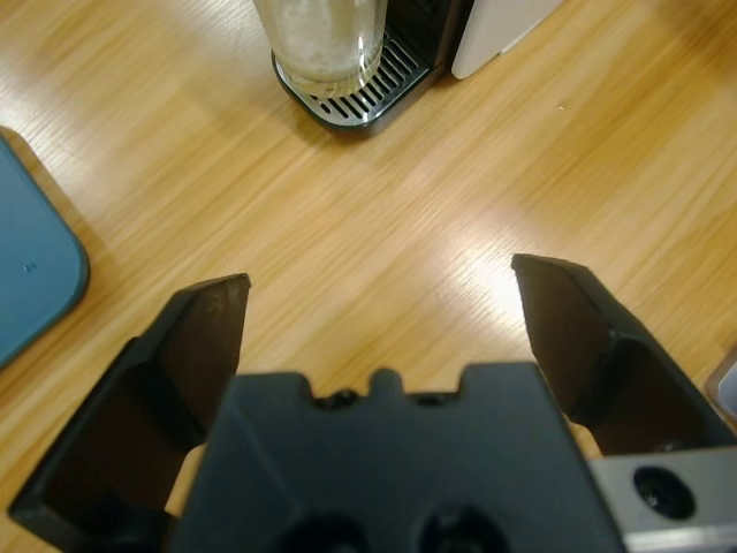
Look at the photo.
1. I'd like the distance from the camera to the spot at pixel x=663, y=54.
Approximately 253 millimetres.
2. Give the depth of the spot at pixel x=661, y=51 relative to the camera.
Approximately 253 millimetres.
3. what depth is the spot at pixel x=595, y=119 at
Approximately 246 millimetres.
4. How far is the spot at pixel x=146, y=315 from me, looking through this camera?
Approximately 221 millimetres.
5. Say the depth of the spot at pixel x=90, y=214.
Approximately 223 millimetres.
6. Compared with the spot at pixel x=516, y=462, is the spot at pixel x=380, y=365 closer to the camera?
No.
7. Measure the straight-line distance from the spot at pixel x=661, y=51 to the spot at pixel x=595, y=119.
Approximately 85 millimetres.
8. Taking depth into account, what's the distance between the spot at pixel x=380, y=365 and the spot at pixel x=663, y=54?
Approximately 319 millimetres.
